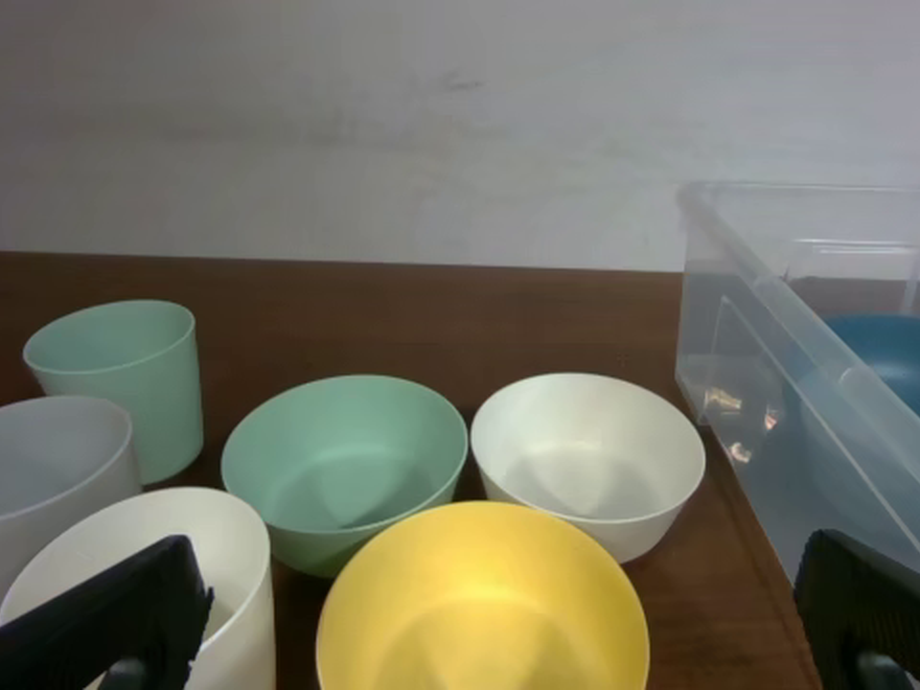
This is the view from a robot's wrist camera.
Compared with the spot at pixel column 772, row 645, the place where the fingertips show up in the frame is higher.
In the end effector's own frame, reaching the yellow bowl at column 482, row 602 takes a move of 1.1 cm left, 15.7 cm down and 13.2 cm forward.
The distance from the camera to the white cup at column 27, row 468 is 27.5 cm.
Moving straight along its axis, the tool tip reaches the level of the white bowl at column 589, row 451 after 24.2 cm.
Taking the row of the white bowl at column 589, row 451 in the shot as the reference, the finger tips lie below it.
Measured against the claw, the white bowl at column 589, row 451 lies right.
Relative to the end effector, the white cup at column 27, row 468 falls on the left.
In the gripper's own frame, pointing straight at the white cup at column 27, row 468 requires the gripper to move down.
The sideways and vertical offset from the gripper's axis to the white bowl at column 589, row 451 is 5.0 cm right and 15.1 cm down.
